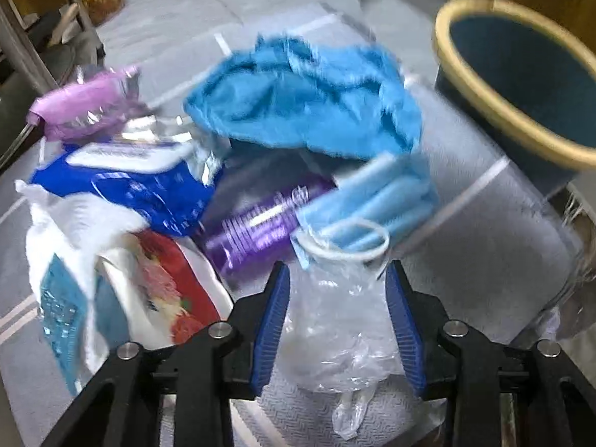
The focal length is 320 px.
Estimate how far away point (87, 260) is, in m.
0.11
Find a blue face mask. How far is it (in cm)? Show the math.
Location: (354, 222)
Opposite edges: (299, 259), (429, 173)
Size in the image = sqrt((429 - 299)^2 + (259 - 173)^2) = 156 px
Actual size ≈ 9.9 cm
Depth = focal length * actual size / size in the image = 320 * 9.9 / 156 = 20.3 cm
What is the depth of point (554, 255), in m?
0.19
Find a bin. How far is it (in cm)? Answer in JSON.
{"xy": [532, 87], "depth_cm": 37.7}
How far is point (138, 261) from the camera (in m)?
0.13
